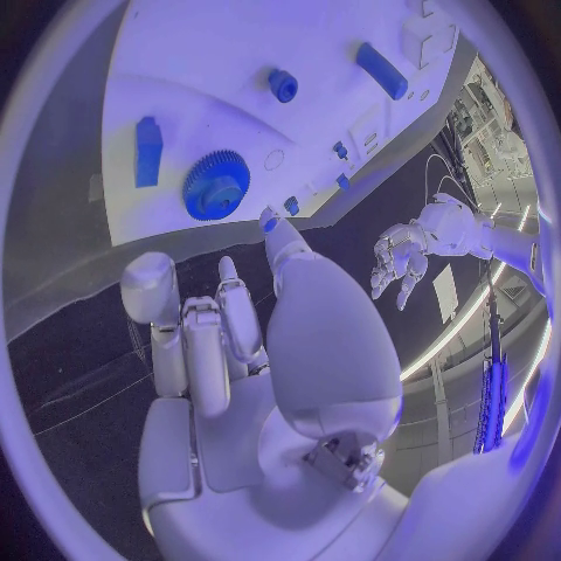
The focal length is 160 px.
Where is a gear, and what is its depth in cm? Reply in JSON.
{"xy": [215, 184], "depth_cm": 10.4}
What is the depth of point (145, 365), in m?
0.448
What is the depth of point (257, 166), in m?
0.140
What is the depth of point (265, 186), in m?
0.178
